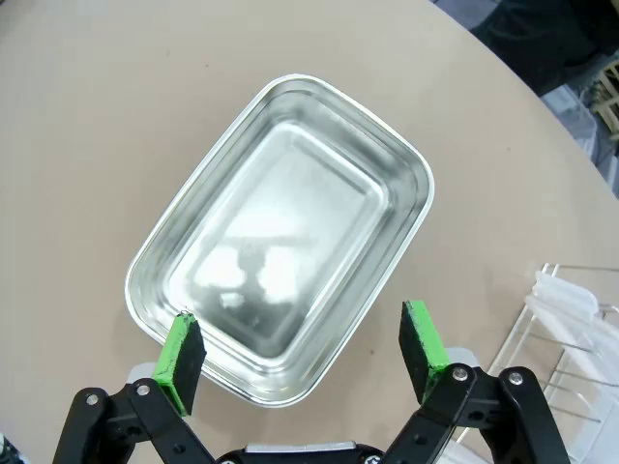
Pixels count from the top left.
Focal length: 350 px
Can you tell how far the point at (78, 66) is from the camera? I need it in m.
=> 0.234 meters
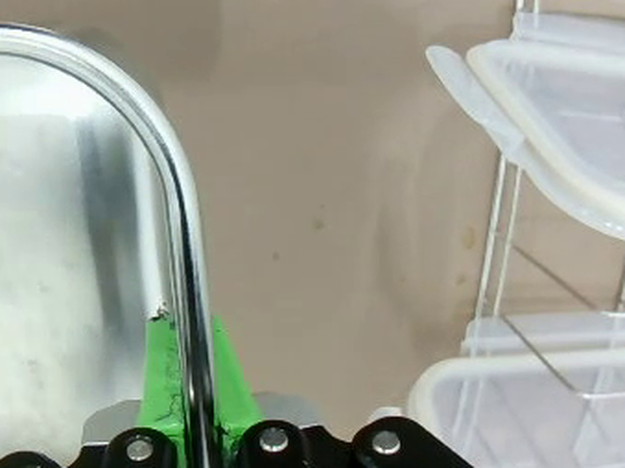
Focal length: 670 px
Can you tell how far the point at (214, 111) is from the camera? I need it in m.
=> 0.301 meters
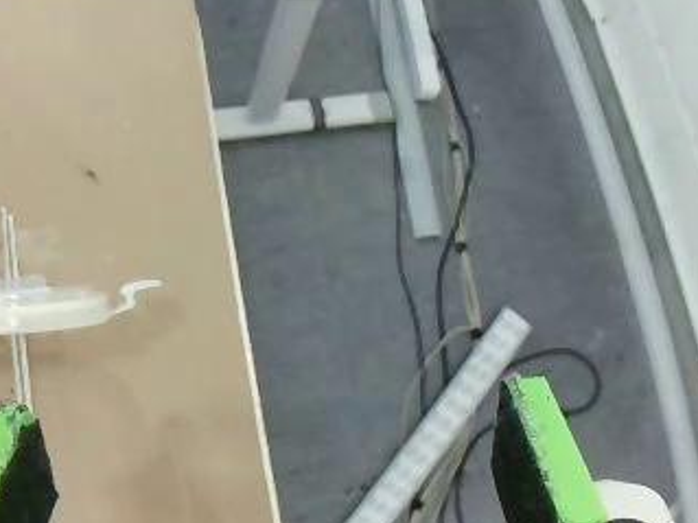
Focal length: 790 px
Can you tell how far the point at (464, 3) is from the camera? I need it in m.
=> 1.654 meters
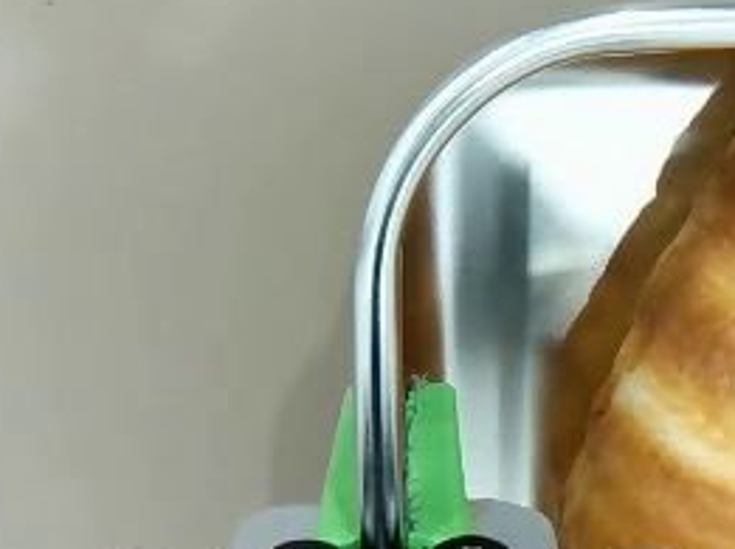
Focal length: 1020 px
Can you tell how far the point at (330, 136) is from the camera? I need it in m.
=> 0.170 meters
